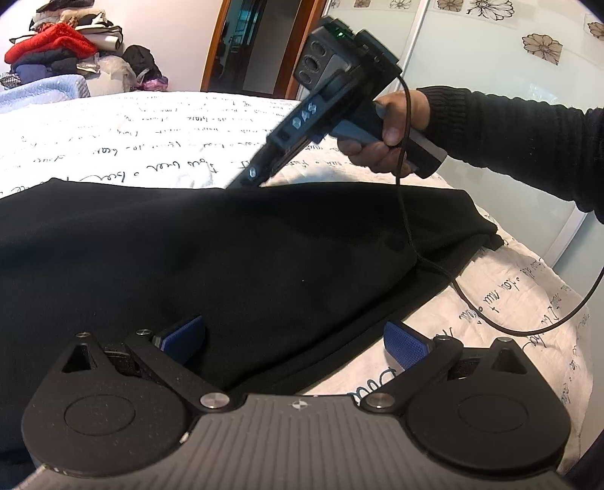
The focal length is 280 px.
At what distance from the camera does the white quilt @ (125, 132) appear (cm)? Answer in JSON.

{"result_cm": 30.2}

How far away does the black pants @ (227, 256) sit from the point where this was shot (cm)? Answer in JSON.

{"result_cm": 17.4}

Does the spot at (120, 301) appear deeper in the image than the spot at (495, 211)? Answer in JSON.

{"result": false}

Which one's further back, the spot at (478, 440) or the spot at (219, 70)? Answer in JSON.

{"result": "spot at (219, 70)"}

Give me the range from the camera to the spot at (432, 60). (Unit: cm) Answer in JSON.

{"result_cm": 70.4}

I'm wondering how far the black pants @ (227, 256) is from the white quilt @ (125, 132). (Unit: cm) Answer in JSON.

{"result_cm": 28.2}

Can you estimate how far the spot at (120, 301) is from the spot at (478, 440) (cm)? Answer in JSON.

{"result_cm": 15.8}

